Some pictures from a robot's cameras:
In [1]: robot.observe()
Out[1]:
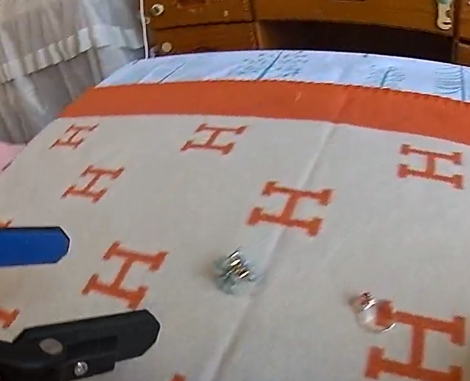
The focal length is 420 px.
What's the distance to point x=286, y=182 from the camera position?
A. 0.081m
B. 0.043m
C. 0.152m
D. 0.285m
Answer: D
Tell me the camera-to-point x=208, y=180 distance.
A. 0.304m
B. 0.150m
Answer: A
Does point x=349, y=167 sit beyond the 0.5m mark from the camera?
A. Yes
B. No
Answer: B
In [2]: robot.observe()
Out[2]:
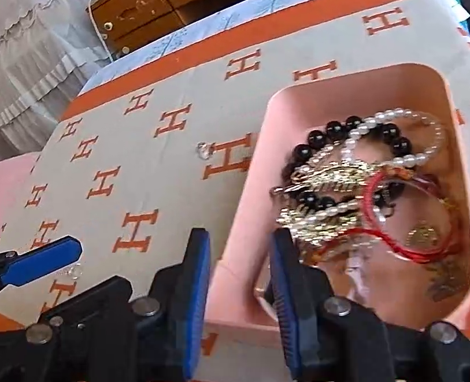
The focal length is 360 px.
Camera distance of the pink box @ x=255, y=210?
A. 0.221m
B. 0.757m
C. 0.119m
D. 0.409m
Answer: A
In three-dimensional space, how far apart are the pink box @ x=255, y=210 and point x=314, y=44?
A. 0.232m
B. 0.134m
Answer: A
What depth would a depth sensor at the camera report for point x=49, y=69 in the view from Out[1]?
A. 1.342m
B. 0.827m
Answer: A
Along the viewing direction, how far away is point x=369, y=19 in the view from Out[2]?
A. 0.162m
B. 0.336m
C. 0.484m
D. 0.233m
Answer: B
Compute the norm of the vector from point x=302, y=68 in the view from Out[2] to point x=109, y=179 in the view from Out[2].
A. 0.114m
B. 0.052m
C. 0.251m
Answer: C
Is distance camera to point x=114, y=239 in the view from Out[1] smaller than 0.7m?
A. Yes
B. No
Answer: A
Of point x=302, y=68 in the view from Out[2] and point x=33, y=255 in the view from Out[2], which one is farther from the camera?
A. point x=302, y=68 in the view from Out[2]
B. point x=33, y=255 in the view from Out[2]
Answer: A
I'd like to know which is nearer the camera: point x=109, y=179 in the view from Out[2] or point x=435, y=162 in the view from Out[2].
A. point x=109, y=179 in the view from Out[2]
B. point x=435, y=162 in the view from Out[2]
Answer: B
